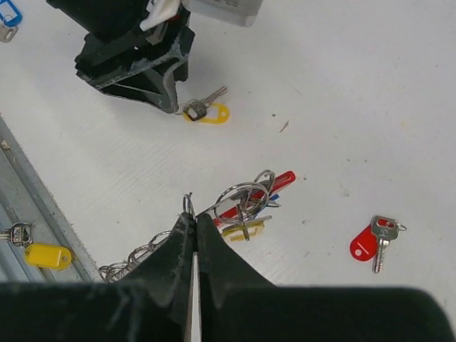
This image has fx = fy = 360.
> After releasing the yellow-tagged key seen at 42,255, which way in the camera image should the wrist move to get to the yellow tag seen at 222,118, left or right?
right
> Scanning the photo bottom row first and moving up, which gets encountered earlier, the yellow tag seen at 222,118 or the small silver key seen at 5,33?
the yellow tag
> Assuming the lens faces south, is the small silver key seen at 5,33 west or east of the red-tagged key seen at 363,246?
east
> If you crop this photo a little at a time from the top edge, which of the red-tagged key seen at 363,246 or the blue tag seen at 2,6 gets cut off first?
the blue tag
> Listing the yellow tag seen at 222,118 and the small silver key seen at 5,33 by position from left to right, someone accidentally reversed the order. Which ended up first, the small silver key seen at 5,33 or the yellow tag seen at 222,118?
the yellow tag
